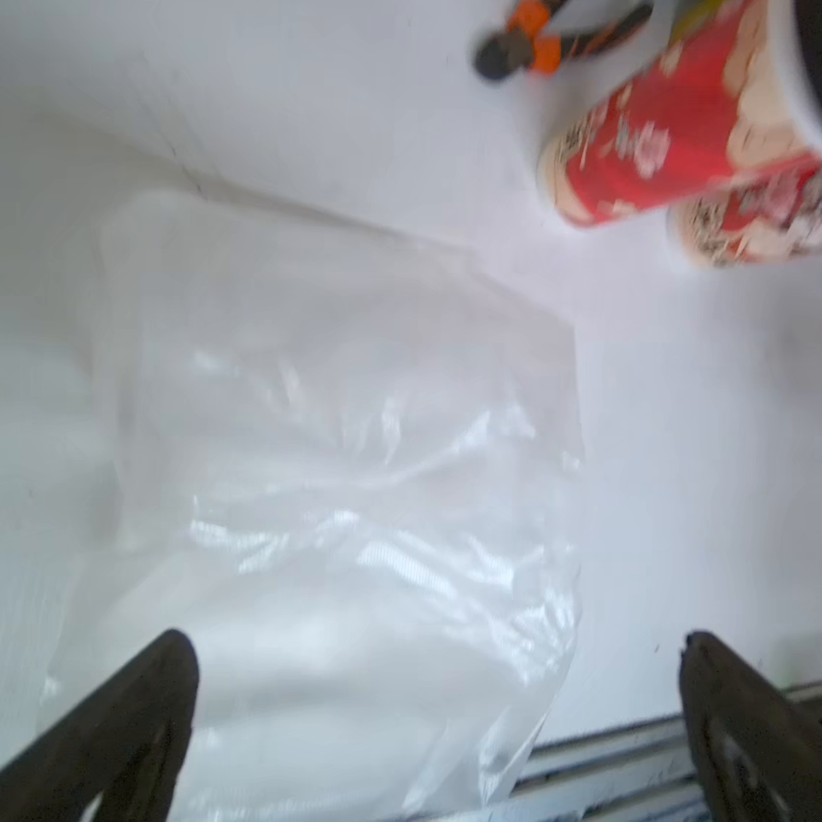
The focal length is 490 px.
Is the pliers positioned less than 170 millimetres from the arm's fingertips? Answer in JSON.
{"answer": false}

